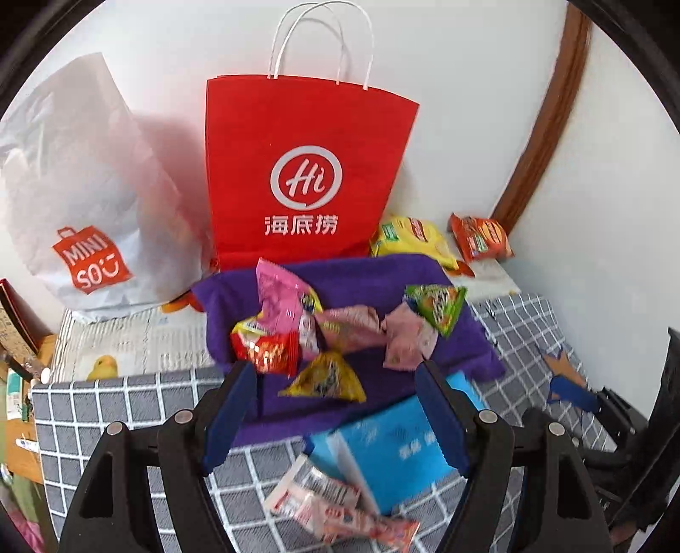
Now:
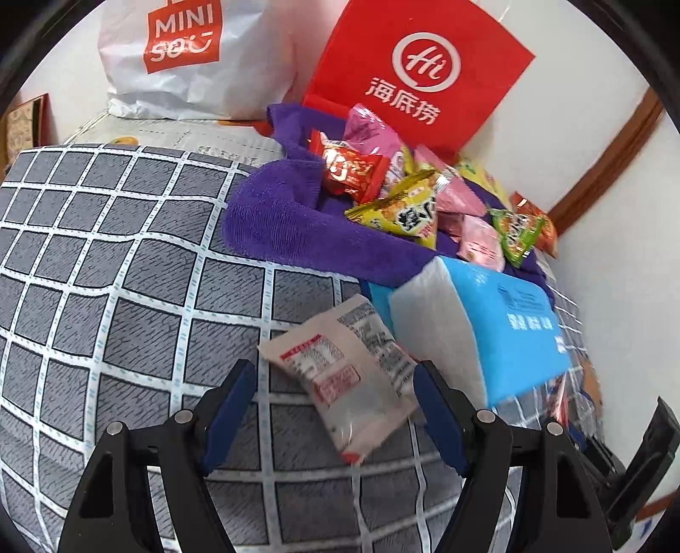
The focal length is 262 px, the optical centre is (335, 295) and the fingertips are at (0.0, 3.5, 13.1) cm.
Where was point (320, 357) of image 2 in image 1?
[292, 505]
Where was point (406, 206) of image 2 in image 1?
[315, 382]
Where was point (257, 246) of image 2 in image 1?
[234, 442]
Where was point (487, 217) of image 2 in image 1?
[410, 303]
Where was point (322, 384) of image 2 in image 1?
[298, 518]
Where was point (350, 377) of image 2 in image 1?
[309, 510]
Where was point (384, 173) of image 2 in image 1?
[297, 342]
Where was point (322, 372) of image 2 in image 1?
[295, 512]
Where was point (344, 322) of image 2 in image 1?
[298, 480]
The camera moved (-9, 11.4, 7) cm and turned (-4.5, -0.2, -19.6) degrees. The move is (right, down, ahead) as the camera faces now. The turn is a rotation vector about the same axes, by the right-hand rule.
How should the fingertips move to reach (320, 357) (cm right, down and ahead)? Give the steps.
Same point in image 1: (292, 505)
Lens distortion: too large to triangulate
Depth ≈ 11.8 cm
Right of the camera = (x - centre x) · depth / focal length = (320 - 335) · 11.8 / 262 = -0.7 cm
Down from the camera = (y - centre y) · depth / focal length = (357 - 295) · 11.8 / 262 = 2.8 cm
Offset = (right, down, depth) - fingertips = (-0.7, 2.8, 11.8) - (0.0, 3.5, 13.1) = (-0.7, -0.7, -1.3) cm
Between the fingers? yes
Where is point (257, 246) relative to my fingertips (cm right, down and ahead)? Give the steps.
Same point in image 1: (234, 442)
Lens distortion: too large to triangulate
Depth ≈ 14.6 cm
Right of the camera ≈ -4.6 cm
Down from the camera ≈ -2.8 cm
Offset = (right, down, depth) - fingertips = (-4.6, -2.8, 14.6) - (0.0, 3.5, 13.1) = (-4.6, -6.3, 1.5) cm
Between the fingers? no
